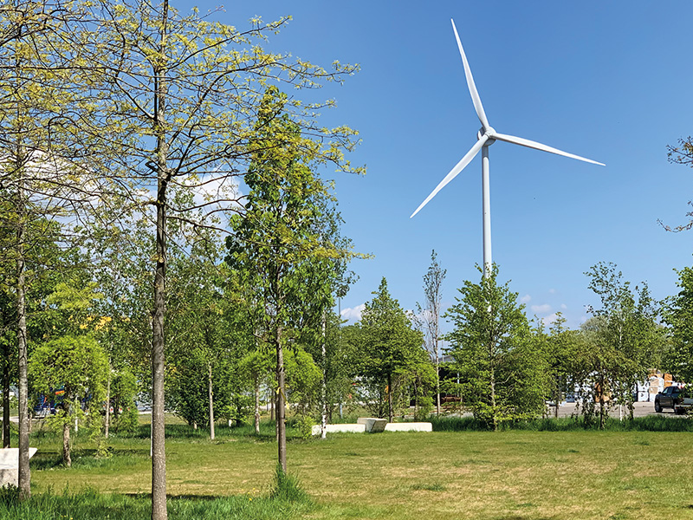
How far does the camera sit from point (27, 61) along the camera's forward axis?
6838 millimetres

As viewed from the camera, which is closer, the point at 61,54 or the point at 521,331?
the point at 61,54

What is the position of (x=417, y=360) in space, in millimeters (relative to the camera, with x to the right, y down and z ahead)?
(3699, 5285, 35889)

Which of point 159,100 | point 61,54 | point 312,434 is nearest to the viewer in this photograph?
point 61,54

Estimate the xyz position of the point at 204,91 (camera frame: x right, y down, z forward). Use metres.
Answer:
(-1.70, -2.02, 8.27)

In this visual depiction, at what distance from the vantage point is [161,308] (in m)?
8.68

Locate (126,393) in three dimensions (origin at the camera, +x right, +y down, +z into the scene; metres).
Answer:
(-8.53, 5.16, 26.78)

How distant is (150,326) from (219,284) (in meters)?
1.36

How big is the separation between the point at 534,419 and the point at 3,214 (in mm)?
30323

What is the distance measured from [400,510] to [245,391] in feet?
84.1

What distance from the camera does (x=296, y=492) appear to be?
1204 cm

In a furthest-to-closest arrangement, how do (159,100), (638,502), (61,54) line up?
(638,502) > (159,100) > (61,54)

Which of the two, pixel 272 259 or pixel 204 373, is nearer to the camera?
pixel 272 259

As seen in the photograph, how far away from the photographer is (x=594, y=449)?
22466 millimetres

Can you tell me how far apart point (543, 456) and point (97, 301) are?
581 inches

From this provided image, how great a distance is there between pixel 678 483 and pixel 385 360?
21.8 metres

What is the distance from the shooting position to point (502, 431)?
33.0m

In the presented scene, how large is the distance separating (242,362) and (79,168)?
71.7 feet

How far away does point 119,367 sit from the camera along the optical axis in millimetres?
25887

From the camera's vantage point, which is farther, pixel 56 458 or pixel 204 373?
pixel 204 373

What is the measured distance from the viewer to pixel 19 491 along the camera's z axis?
11861 millimetres

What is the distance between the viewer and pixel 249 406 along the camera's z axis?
3742 cm

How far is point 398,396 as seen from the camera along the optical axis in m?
38.6
